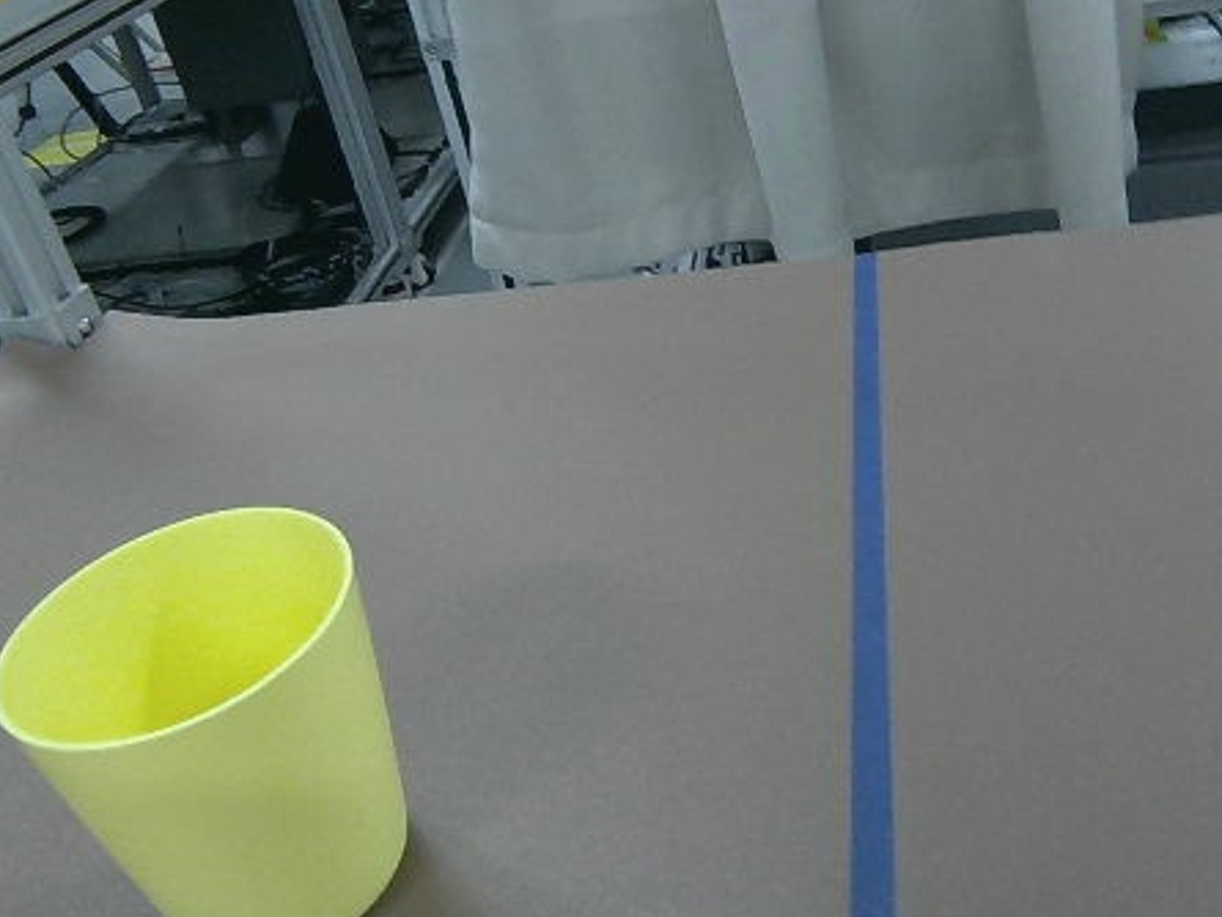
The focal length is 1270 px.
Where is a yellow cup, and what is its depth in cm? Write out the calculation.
Location: (190, 687)
Opposite edges: (110, 555), (382, 885)
Size in the image = sqrt((382 - 110)^2 + (885 - 555)^2) = 428 px
Real size ≈ 10.4 cm
Distance from the camera = focal length * real size / size in the image = 1270 * 10.4 / 428 = 30.9 cm
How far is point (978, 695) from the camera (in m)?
0.343
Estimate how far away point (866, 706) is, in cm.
34.6
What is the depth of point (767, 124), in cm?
108.3
